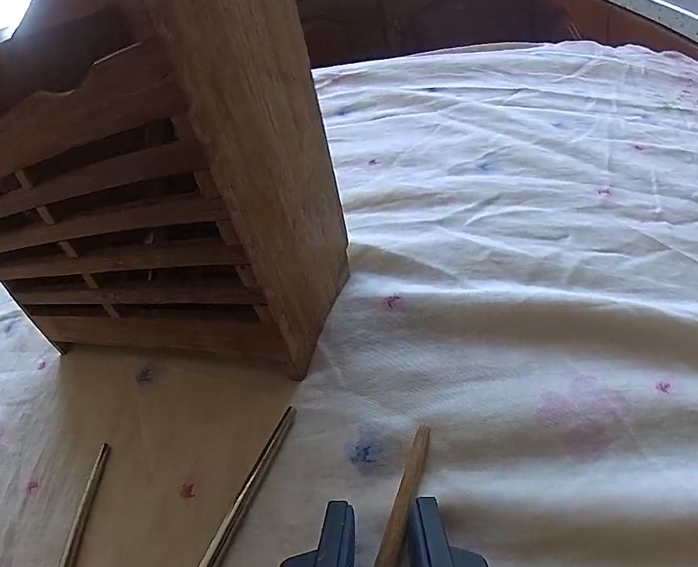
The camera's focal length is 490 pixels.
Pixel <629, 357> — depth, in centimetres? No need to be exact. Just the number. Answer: 14
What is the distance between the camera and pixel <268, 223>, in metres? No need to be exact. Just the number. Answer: 0.14
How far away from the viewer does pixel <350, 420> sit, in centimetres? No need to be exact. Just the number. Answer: 14
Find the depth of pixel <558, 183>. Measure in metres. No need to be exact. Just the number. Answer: 0.22
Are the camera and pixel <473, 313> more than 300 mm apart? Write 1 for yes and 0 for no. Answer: 0
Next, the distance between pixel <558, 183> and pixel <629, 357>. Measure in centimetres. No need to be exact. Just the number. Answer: 11
